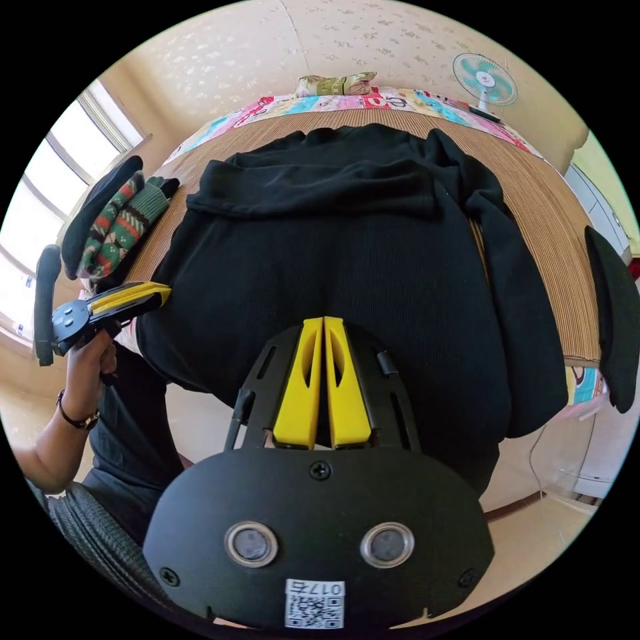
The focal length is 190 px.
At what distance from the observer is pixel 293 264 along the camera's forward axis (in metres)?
0.18

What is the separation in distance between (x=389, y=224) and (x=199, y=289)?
231 mm

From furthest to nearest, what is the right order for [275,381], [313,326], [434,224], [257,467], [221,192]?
[221,192]
[434,224]
[313,326]
[275,381]
[257,467]

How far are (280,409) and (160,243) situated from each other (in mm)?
452

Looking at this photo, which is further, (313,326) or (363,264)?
(363,264)

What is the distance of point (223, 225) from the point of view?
0.23 m

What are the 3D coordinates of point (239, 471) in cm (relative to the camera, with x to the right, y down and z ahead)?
(-2.3, 4.3, 4.2)

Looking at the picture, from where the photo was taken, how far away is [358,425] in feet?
0.20

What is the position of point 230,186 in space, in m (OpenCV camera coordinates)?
(-0.153, -0.242, 0.247)

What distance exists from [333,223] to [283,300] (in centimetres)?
10.3

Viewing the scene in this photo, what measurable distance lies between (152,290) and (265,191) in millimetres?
210

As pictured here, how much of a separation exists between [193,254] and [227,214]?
0.252 ft

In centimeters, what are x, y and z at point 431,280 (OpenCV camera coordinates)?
(10.4, -4.2, 15.0)

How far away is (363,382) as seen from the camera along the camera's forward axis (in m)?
0.08

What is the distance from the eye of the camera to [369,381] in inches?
3.05

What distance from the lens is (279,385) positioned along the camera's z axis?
0.249 feet

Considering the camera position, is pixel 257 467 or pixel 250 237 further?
pixel 250 237

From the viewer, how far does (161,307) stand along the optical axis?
206 mm

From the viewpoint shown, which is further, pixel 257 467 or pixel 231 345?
pixel 231 345

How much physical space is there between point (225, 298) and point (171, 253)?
0.17 meters

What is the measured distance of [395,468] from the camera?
4.3 cm

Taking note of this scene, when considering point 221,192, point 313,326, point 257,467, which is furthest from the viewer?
point 221,192

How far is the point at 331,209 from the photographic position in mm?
188
